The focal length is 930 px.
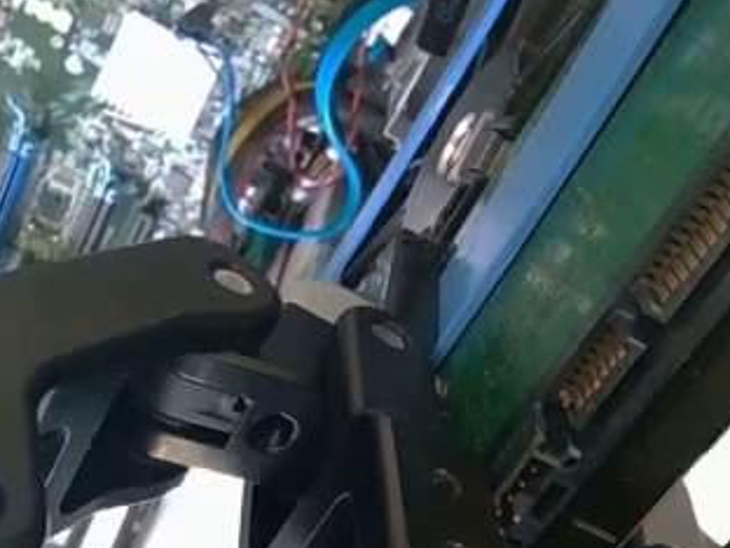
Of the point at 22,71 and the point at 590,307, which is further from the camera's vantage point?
the point at 22,71

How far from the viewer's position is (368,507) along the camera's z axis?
0.279 ft

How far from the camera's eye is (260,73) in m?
0.42

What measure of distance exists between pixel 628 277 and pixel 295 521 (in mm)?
46

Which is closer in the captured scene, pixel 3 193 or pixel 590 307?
pixel 590 307

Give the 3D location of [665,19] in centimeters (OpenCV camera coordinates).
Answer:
(3.6, -3.1, 11.2)

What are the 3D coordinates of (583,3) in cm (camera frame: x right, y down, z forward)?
(3.4, -4.2, 14.6)

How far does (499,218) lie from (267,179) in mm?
311

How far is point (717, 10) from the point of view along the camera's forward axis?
4.09 inches

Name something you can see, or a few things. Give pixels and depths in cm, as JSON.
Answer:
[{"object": "disk", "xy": [635, 193], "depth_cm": 10.5}]

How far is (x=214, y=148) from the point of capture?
43.4cm

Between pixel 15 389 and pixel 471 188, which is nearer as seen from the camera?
pixel 15 389

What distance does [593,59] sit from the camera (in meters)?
0.12

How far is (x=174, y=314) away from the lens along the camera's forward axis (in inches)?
3.87

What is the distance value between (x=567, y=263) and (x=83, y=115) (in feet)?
1.21

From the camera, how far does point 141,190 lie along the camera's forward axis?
45.4 centimetres

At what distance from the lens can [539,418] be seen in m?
0.10

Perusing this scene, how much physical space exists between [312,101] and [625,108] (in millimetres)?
275
